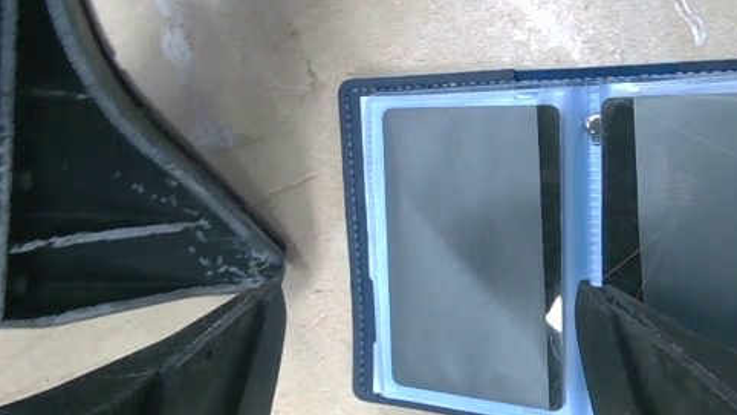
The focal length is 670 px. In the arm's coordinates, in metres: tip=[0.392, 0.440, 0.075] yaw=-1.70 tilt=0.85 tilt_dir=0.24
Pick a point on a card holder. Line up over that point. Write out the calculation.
Card holder: pixel (502, 199)
Where the gripper would land: (500, 238)
Offset right in the image ≈ 0.001 m
Offset up in the image ≈ 0.012 m
Image right, in the arm's axes = (cos(yaw), sin(yaw)) = (cos(-1.70), sin(-1.70)) = (-0.129, -0.992)
Image up, in the arm's axes = (-sin(yaw), cos(yaw)) = (0.992, -0.129)
Move = offset right × image right + offset up × image up = 0.001 × (-0.129, -0.992) + 0.012 × (0.992, -0.129) = (0.012, -0.003) m
Target = tip + move = (0.392, 0.440) + (0.012, -0.003) = (0.404, 0.437) m
Distance to move = √(0.012² + (-0.003)²) = 0.012 m
Lined up before moving (within 0.02 m)? 0.012 < 0.02, so yes
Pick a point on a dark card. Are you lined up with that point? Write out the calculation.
Dark card: pixel (717, 160)
Where the gripper would land: (500, 238)
Offset right in the image ≈ 0.059 m
Offset up in the image ≈ 0.025 m
Image right, in the arm's axes = (cos(yaw), sin(yaw)) = (cos(-1.70), sin(-1.70)) = (-0.129, -0.992)
Image up, in the arm's axes = (-sin(yaw), cos(yaw)) = (0.992, -0.129)
Move = offset right × image right + offset up × image up = 0.059 × (-0.129, -0.992) + 0.025 × (0.992, -0.129) = (0.017, -0.062) m
Target = tip + move = (0.392, 0.440) + (0.017, -0.062) = (0.409, 0.378) m
Distance to move = √(0.017² + (-0.062)²) = 0.064 m
Lined up (within 0.02 m)? 0.064 ≥ 0.02, so no
